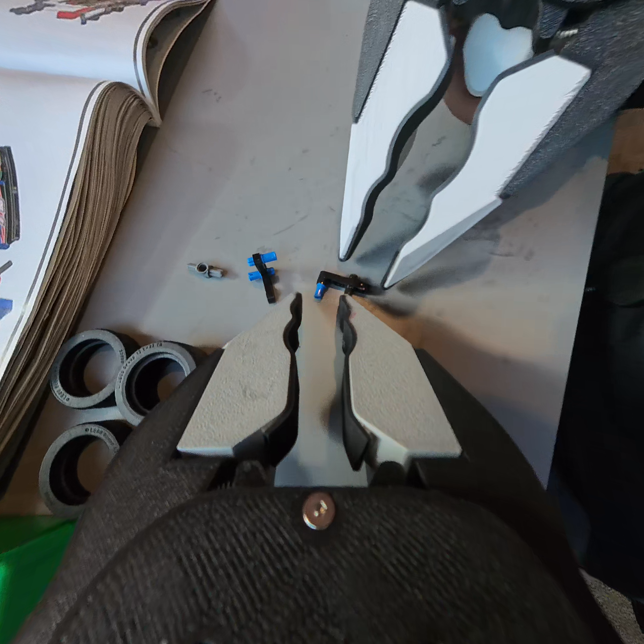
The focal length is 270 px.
Q: Tell me how far into the scene the thick open instruction booklet at x=52, y=173 sits, measured from the camera.
A: 152 millimeters
Q: Tell me how far into the scene the grey table at x=244, y=156 sits, measured from the camera.
A: 190 millimeters
Q: Tell me how far into the scene the grey connector at x=205, y=271 sits, measured from the camera.
A: 162 millimeters
Q: Tell me how far into the scene the small black beam at x=340, y=279 sits, measured from the camera.
A: 157 millimeters
